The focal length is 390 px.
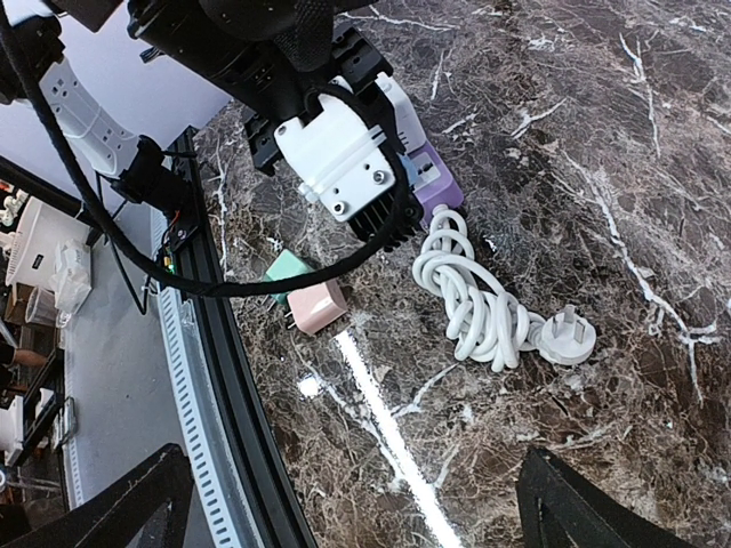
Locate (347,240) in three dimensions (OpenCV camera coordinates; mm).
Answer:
(-7, -34, 381)

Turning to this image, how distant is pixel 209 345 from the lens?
1.413ft

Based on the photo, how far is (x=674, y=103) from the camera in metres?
0.25

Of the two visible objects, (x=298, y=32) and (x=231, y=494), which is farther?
(x=231, y=494)

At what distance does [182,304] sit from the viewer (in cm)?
48.6

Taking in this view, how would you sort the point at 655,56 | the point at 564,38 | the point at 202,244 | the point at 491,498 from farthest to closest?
the point at 202,244, the point at 564,38, the point at 655,56, the point at 491,498

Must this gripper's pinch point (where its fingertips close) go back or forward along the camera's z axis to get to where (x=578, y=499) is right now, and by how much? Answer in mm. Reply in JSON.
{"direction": "back", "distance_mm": 30}

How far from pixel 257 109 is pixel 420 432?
24.8cm

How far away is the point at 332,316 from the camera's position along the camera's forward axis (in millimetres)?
343

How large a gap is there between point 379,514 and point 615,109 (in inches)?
15.78

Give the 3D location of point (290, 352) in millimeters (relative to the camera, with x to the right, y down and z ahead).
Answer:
(-61, 74, 368)

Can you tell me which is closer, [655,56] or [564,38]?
[655,56]

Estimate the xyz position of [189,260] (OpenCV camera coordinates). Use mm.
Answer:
(-232, -20, 517)

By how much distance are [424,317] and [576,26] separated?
0.37 meters

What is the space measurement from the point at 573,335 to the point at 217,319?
37.0cm

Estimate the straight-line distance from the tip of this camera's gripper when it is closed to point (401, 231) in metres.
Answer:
0.12

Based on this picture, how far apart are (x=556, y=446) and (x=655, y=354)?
9.3cm

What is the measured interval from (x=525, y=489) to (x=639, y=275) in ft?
0.73

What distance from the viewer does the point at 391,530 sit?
0.26 metres

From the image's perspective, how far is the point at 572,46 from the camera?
32.3 centimetres

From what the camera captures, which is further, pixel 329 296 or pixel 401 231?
pixel 329 296

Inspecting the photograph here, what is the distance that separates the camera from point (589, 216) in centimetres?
26.6

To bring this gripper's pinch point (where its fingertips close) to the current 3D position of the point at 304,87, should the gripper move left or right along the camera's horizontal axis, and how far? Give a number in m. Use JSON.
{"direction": "left", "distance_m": 0.027}

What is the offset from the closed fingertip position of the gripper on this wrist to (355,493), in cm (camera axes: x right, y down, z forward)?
(0.1, 12.4, 18.9)

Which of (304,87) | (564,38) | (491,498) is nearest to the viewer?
(304,87)

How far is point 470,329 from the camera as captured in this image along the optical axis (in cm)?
24.6

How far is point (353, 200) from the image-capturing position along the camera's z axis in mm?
191
